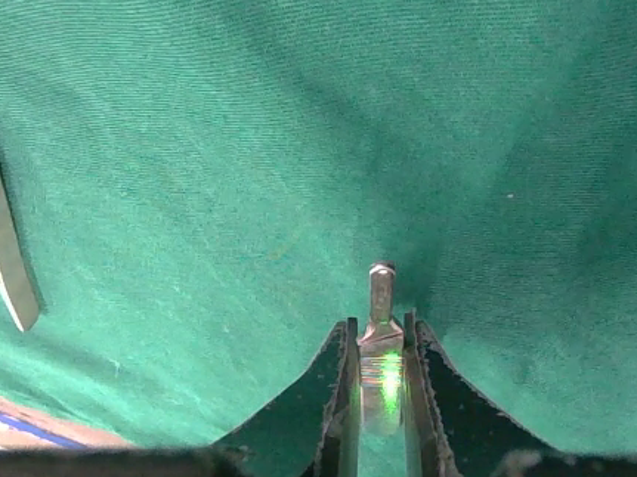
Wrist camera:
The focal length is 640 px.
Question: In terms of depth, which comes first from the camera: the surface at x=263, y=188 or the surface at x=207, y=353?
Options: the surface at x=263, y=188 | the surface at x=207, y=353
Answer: the surface at x=263, y=188

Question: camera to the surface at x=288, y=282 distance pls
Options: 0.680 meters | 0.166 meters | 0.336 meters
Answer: 0.166 meters

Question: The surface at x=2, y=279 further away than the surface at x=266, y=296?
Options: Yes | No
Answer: Yes

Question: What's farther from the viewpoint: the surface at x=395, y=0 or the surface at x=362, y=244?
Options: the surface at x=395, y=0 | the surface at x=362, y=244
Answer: the surface at x=362, y=244

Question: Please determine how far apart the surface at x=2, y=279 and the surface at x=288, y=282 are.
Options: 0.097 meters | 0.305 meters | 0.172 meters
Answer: 0.097 meters

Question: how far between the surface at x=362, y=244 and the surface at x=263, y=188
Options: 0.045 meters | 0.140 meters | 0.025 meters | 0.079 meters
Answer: 0.025 meters

